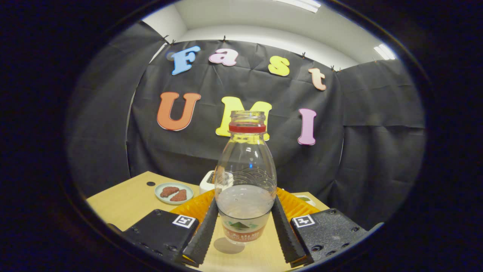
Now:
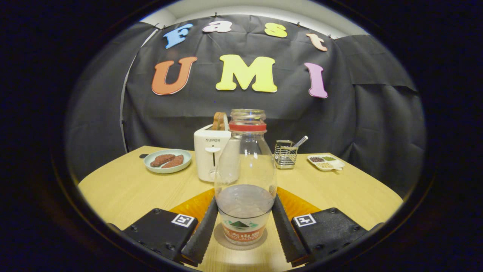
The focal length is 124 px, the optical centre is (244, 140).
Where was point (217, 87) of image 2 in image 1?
[217, 132]
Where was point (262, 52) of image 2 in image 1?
[261, 95]
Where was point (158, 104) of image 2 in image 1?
[163, 137]
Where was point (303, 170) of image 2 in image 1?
hidden
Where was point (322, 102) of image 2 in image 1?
[309, 148]
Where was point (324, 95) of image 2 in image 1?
[312, 142]
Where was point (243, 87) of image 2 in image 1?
hidden
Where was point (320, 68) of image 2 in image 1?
[314, 114]
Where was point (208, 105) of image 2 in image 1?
[208, 148]
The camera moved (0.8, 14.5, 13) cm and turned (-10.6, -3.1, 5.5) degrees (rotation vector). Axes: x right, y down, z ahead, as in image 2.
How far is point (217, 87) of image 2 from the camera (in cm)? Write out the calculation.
In image 1: (217, 132)
Lens distortion: too large to triangulate
Depth by eye ≈ 59.1 cm
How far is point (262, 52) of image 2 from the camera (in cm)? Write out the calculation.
In image 1: (261, 95)
Lens distortion: too large to triangulate
Depth by eye ≈ 58.3 cm
